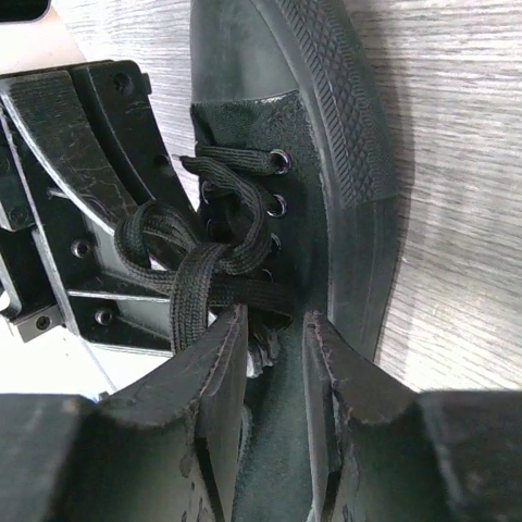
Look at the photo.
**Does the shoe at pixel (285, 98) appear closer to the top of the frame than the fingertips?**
yes

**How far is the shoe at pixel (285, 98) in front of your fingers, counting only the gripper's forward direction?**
roughly 2.1 inches

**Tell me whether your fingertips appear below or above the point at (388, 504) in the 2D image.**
above

